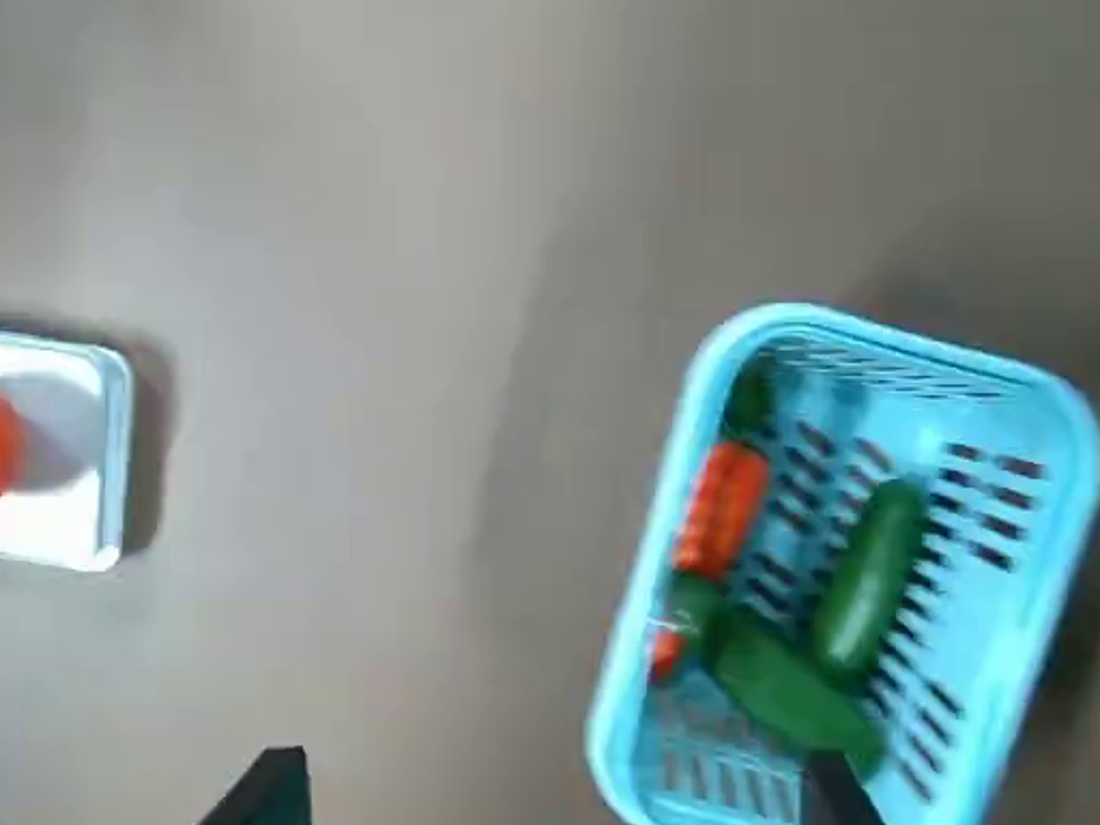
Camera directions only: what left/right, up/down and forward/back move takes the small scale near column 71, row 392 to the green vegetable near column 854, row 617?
Right 49 centimetres / down 14 centimetres / back 0 centimetres.
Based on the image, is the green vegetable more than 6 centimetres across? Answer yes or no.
No.
